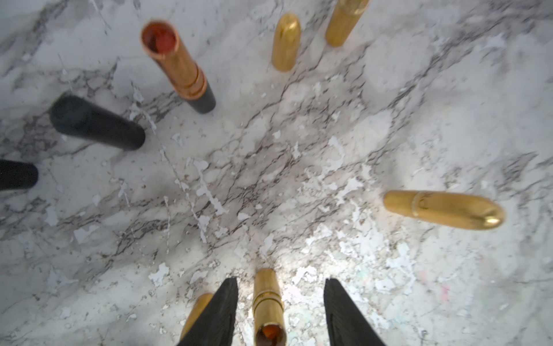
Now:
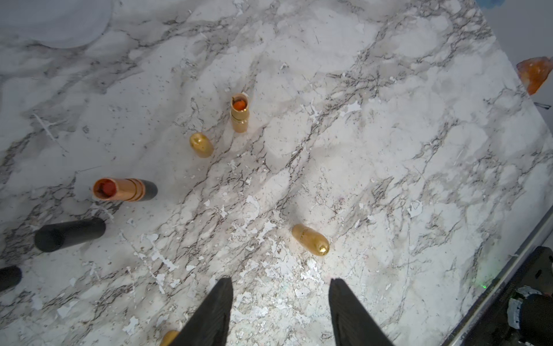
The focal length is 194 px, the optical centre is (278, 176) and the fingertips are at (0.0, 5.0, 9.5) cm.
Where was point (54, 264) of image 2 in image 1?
[77, 172]
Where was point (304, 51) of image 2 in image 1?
out of view
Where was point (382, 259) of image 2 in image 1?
[501, 265]
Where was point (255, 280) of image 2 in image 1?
[324, 254]
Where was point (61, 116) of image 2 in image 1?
out of view
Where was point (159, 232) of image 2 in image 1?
[210, 161]
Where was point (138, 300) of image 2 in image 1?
[171, 244]
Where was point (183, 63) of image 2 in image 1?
out of view
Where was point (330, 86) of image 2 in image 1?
[466, 5]
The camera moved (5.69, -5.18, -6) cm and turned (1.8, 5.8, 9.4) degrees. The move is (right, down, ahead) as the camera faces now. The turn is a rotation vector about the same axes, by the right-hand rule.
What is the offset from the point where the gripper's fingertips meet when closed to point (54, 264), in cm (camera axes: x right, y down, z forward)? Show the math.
Same point in image 1: (77, 172)
Lens distortion: small, but non-square pixels can throw off triangulation
Depth ≈ 18.3 cm
Right of the camera ≈ -21.3 cm
Down from the camera ≈ 7.8 cm
From the fingertips = (right, down, depth) − fingertips = (-21.3, 7.8, 18.3) − (0.0, 5.0, 9.5) = (-21.3, 2.8, 8.8) cm
Is that point where the fingertips would close? no
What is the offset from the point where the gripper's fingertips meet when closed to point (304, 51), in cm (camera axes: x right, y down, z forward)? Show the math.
Same point in image 1: out of view, so can't triangulate
Depth ≈ 24.8 cm
Right of the camera ≈ 3.3 cm
Down from the camera ≈ -14.9 cm
From the fingertips = (right, down, depth) − fingertips = (3.3, -14.9, 24.8) − (0.0, 5.0, 9.5) = (3.3, -19.9, 15.3) cm
Is that point where the fingertips would close? no
